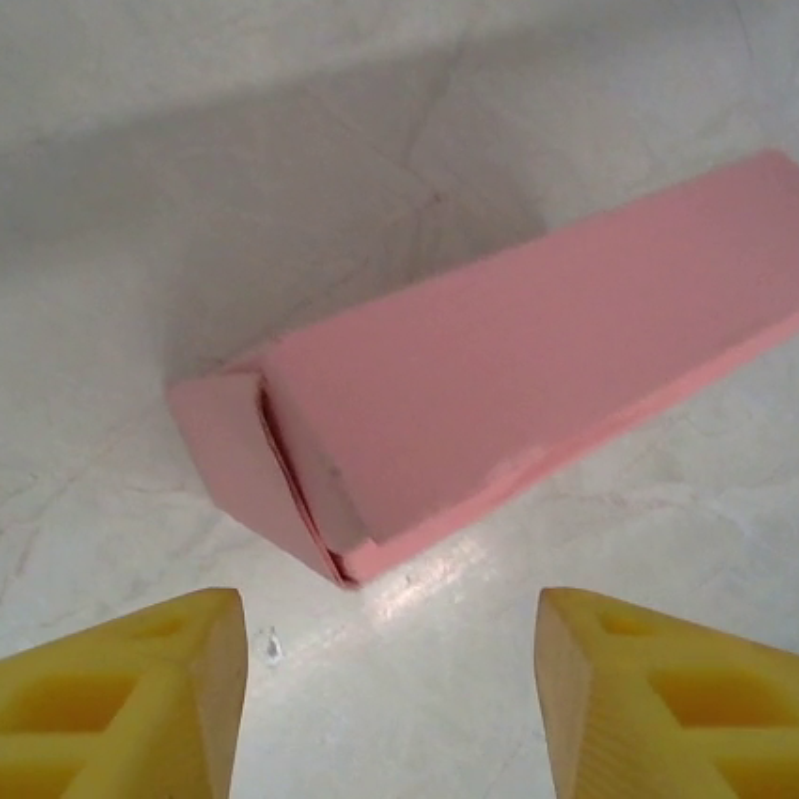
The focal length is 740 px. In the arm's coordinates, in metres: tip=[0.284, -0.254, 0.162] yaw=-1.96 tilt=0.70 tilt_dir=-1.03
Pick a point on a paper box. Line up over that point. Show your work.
Paper box: at (397, 418)
Spot straight below the gripper: (172, 506)
Gap right in the picture ≈ 0.014 m
Gap up in the picture ≈ 0.025 m
Picture right, in the arm's axes = (cos(yaw), sin(yaw)) = (cos(-1.96), sin(-1.96)) = (-0.379, -0.925)
Picture up, in the arm's axes = (-sin(yaw), cos(yaw)) = (0.925, -0.379)
Move = gap right × picture right + gap up × picture up = 0.014 × (-0.379, -0.925) + 0.025 × (0.925, -0.379) = (0.018, -0.022) m
Target = tip + move = (0.284, -0.254) + (0.018, -0.022) = (0.302, -0.276) m
Distance to move = √(0.018² + (-0.022)²) = 0.028 m
Lined up to begin with (within 0.02 m)? 0.028 ≥ 0.02, so no
